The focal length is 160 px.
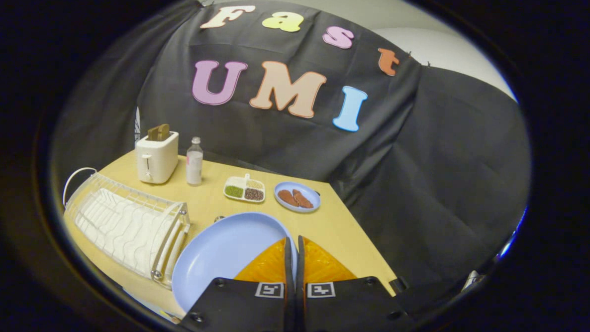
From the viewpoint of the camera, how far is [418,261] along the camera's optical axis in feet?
1.751

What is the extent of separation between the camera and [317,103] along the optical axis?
2.620 ft

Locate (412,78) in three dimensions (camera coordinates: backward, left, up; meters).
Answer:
(-0.721, -0.782, 0.695)

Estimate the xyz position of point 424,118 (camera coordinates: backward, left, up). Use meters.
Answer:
(-0.724, -0.792, 0.354)

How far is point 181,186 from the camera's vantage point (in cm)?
48.8

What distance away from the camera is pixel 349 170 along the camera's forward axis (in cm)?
96.6

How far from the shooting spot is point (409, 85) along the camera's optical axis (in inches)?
29.23

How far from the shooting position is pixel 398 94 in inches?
30.68

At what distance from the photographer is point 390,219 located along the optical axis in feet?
2.744

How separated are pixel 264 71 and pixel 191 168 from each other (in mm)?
632

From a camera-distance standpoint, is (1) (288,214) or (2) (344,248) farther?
(1) (288,214)

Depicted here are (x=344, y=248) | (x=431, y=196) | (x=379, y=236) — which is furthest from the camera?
(x=379, y=236)

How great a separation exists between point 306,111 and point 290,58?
35.5cm

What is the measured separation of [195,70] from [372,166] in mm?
1242

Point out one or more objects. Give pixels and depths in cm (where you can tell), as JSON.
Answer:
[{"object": "table", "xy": [343, 238], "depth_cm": 46.7}, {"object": "blue plate", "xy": [224, 253]}, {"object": "small plate", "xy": [297, 196], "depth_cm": 62.1}, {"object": "divided dish", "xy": [244, 188], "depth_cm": 58.0}, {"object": "white dish rack", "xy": [124, 223]}]

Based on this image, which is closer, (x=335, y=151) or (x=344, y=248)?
(x=344, y=248)

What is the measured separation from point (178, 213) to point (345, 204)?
103.2 centimetres

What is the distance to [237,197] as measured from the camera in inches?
20.46
